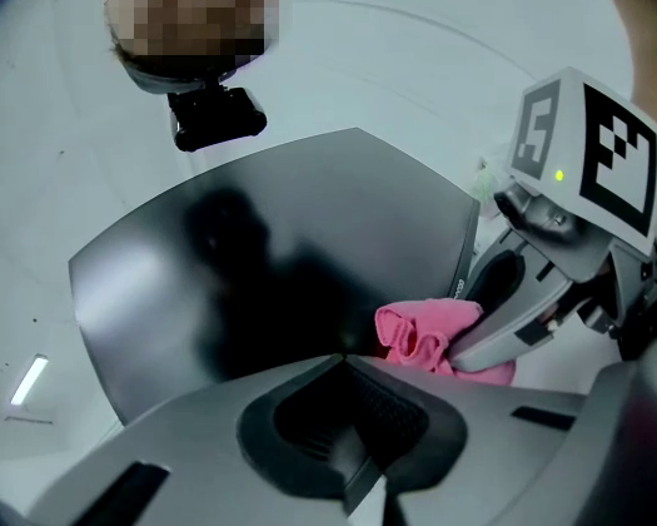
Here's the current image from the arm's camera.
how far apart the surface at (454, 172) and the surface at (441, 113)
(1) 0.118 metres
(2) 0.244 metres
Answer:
(2)
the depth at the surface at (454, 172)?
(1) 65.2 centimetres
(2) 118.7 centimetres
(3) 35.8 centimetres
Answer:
(1)
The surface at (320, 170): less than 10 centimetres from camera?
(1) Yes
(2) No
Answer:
(2)
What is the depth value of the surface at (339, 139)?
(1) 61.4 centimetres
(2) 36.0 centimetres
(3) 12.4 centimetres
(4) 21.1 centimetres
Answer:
(2)
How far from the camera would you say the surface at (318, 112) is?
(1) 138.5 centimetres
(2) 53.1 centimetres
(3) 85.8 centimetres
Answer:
(3)
